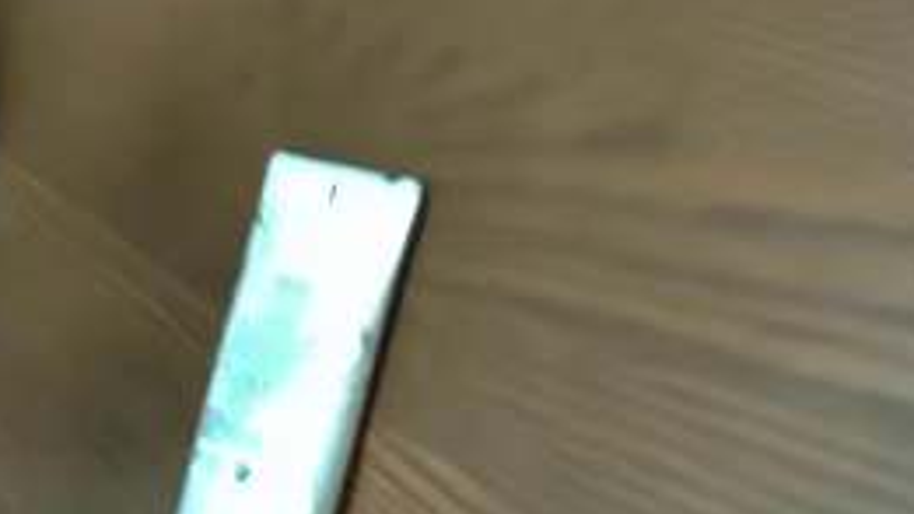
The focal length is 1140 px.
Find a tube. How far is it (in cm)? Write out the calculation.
Position in the image: (267, 480)
Endpoints: (190, 466), (342, 506)
Size in the image = sqrt((342 - 190)^2 + (506 - 466)^2) = 157 px
Physical size: about 5.2 cm
Depth = focal length * physical size / size in the image = 1140 * 5.2 / 157 = 37.8 cm
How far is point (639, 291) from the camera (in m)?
0.307
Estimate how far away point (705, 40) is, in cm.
29.8
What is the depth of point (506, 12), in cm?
34.4
